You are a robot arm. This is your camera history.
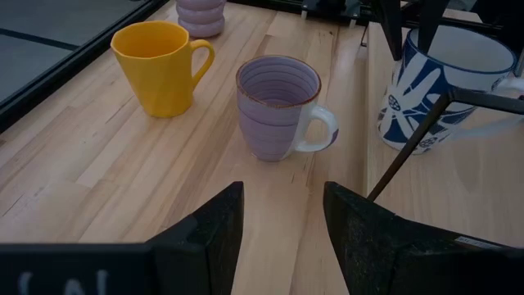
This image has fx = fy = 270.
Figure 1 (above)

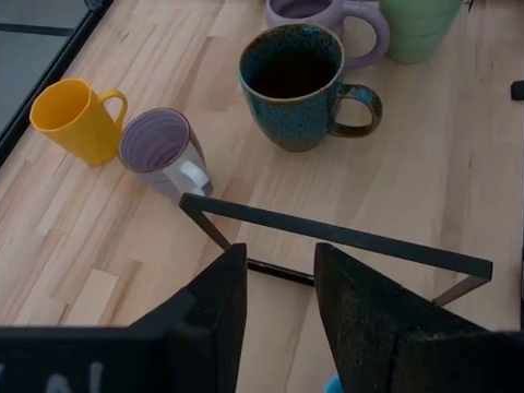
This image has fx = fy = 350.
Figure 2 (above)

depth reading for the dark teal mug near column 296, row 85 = 0.386m.
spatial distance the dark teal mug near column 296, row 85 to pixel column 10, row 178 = 0.469m.
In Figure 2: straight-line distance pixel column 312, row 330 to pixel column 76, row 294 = 0.295m.
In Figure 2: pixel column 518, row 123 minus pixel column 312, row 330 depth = 0.062m.
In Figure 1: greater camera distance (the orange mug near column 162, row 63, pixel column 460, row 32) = The orange mug near column 162, row 63.
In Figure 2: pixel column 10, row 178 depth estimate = 0.541m.
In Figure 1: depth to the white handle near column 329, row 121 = 0.261m.
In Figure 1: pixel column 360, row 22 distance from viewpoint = 0.577m.
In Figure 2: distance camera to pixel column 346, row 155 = 0.408m.
